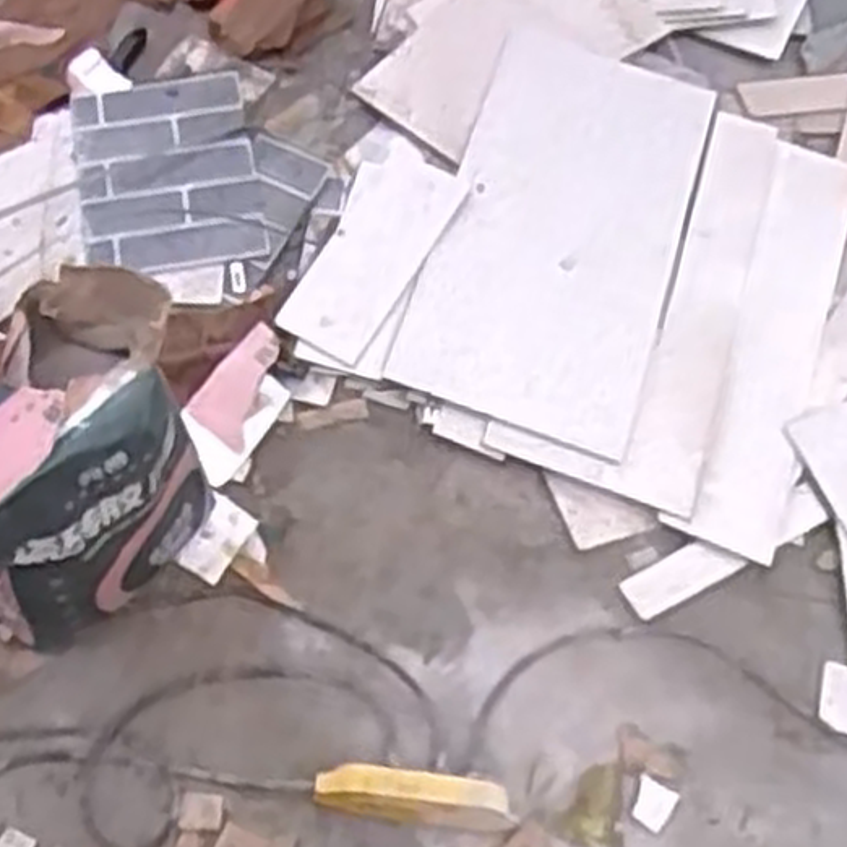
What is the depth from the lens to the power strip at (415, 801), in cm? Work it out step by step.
Edge pixels: (313, 788), (515, 816)
Actual size across the line of sight ≈ 21.6 cm
Size in the image = √((515 - 313)² + (816 - 788)²) = 204 px
Focal length ≈ 1240 px
Depth = focal length · actual size / size in the image = 1240 · 21.6 / 204 = 131.3 cm
